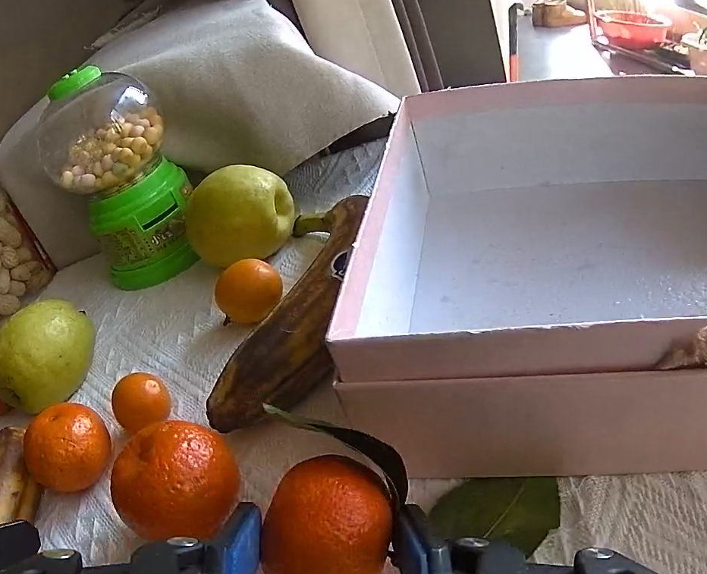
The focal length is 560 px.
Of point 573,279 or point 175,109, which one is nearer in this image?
point 573,279

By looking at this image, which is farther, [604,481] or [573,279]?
[573,279]

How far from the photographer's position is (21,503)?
21.4 cm

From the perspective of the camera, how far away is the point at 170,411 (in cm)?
26.0

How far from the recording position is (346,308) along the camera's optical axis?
0.586 ft

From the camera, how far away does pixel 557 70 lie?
2090mm

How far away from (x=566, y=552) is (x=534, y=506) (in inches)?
0.79

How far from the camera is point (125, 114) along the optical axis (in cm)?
32.7

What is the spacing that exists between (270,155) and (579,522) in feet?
0.949

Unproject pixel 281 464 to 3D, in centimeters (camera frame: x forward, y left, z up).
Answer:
(21.7, 2.9, -7.0)

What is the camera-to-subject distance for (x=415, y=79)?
0.587 m

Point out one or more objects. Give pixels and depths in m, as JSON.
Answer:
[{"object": "leafy tangerine", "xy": [322, 522], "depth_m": 0.114}, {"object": "empty pink box", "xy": [623, 418], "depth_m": 0.152}, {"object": "loose leaf", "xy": [501, 512], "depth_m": 0.175}]

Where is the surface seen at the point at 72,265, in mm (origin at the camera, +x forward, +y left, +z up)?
(438, 236, 25)

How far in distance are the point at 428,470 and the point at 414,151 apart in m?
0.188

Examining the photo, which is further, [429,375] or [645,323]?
[429,375]

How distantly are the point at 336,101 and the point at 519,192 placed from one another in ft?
0.429

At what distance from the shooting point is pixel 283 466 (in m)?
0.216

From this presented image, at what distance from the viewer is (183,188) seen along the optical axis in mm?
369
